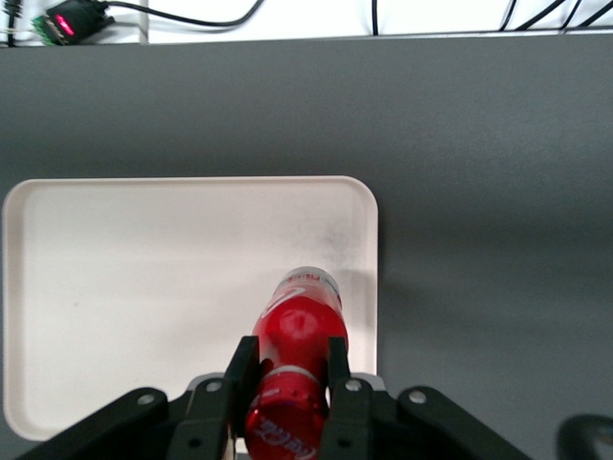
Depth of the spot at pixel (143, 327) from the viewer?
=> 37.1 centimeters
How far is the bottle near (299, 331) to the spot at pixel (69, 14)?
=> 39.8 centimeters
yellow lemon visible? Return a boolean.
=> false
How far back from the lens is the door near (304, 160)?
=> I don't see a door.
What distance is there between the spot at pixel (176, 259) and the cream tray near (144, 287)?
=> 4.5 centimeters
